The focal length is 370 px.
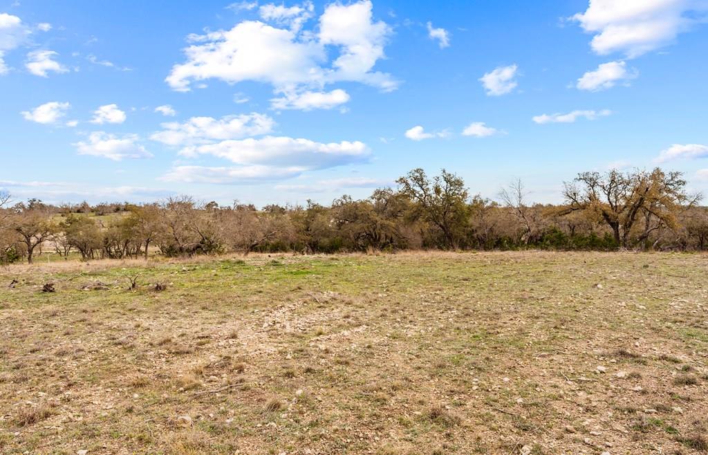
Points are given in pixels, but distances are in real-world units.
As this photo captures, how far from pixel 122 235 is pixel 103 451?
2075 inches

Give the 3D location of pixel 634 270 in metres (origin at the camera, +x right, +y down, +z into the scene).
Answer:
(12.03, 1.85, 16.03)

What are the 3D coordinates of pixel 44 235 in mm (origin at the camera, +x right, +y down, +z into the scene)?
(-36276, 932, 43812)

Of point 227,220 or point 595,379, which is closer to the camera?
point 595,379

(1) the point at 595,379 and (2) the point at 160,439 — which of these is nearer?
(2) the point at 160,439

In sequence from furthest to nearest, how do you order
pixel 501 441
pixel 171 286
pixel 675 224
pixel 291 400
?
pixel 675 224
pixel 171 286
pixel 291 400
pixel 501 441

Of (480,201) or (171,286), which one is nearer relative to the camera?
(171,286)

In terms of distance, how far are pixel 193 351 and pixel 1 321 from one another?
6.14 m

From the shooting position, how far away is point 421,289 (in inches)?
528

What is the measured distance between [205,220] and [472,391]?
31962 millimetres

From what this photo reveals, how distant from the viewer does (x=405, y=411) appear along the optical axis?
504 cm

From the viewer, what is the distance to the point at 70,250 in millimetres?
61750

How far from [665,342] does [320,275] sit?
12435 millimetres

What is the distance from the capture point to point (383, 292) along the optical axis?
12.9m

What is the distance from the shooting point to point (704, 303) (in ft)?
32.7

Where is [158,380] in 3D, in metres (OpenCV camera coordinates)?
(-3.16, 2.48, 6.04)

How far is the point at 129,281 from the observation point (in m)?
15.8

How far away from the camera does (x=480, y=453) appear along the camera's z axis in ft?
13.4

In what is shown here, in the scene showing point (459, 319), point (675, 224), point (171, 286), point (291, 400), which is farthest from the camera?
point (675, 224)

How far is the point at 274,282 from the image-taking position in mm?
15273

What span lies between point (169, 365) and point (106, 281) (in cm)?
1138

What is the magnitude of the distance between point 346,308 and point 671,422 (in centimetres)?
750

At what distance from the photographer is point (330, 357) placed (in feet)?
22.9
